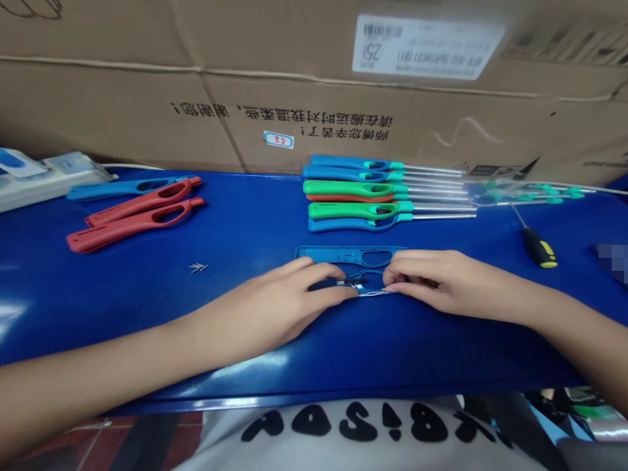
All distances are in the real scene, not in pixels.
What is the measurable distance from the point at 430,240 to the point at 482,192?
18.5 centimetres

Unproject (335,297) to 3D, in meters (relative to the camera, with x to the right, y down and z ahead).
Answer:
(0.021, 0.074, 0.188)

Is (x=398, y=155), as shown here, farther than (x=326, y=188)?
Yes

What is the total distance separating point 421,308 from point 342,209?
0.184 metres

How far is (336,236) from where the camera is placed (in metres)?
0.296

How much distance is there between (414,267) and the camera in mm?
185

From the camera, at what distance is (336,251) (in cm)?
27.3

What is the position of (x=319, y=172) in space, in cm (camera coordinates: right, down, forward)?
(0.9, -12.3, 31.3)

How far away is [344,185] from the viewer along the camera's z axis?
284mm

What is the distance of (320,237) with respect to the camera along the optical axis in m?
0.296

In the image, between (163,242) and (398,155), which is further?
(398,155)

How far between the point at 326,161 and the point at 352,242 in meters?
0.176

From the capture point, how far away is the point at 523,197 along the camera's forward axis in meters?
0.333

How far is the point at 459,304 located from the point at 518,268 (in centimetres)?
16.7

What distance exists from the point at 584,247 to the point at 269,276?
45.5 centimetres

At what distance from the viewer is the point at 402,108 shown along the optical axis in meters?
0.261

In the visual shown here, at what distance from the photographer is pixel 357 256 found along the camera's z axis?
26.9 cm

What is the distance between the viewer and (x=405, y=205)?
0.301 m

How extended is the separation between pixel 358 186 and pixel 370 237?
9.6 cm

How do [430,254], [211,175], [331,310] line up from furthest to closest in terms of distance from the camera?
[211,175]
[331,310]
[430,254]

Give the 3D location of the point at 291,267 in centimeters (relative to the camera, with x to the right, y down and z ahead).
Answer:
(-2.0, 4.0, 20.1)

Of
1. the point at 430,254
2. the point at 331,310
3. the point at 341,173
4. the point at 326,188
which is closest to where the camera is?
the point at 430,254

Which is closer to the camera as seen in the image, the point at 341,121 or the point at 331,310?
the point at 331,310
